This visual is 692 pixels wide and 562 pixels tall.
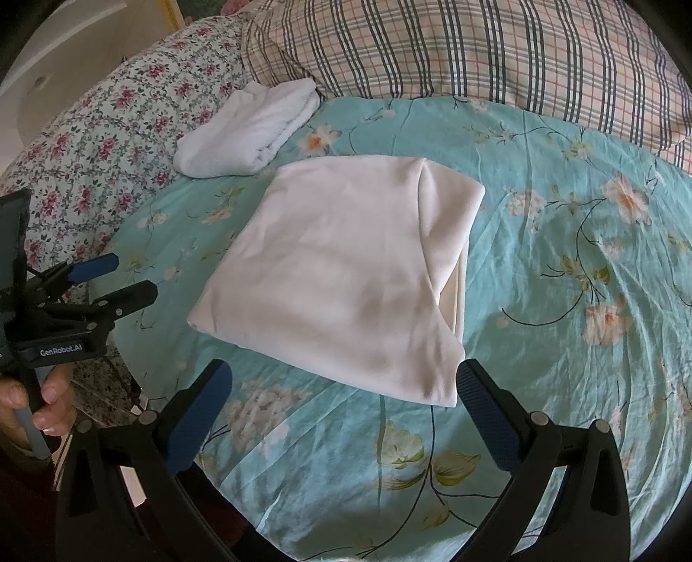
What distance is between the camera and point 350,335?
201mm

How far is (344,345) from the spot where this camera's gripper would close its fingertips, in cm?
6.7

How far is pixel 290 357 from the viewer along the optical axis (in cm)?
19.6

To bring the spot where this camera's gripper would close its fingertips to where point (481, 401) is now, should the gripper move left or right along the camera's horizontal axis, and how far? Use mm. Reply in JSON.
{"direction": "right", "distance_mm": 50}

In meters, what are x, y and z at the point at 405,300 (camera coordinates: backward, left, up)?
(-0.205, -0.048, -0.010)

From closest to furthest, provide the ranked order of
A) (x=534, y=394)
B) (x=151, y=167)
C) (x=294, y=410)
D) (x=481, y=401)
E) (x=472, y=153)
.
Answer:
(x=481, y=401) < (x=534, y=394) < (x=294, y=410) < (x=472, y=153) < (x=151, y=167)

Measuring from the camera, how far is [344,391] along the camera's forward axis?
0.688 ft

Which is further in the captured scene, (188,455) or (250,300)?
(250,300)

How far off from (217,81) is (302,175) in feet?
1.853

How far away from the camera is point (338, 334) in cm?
20.2

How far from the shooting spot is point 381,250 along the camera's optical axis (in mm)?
247

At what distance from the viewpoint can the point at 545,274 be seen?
0.229 metres

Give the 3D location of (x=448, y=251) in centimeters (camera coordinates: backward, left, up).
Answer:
(-23.4, -9.8, 3.3)

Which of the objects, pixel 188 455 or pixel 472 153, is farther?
pixel 472 153

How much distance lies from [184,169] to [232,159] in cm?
18.6

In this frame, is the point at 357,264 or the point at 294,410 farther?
the point at 357,264

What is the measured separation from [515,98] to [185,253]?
2.225 feet

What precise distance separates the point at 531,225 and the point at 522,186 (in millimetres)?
75

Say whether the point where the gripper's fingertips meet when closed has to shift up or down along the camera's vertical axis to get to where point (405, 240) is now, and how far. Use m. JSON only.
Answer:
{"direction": "up", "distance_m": 0.082}

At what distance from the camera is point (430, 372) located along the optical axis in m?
0.168

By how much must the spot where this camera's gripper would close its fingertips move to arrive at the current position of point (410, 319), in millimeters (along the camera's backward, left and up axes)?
(-63, -48, 13)

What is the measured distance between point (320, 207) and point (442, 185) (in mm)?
142

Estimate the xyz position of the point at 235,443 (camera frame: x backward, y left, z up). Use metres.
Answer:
(-0.199, 0.099, -0.142)

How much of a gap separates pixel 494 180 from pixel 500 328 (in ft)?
0.760

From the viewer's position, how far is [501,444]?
6.5 centimetres

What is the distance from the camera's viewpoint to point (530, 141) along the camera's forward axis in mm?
323

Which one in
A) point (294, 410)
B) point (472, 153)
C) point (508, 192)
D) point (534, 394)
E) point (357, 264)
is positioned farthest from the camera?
point (472, 153)
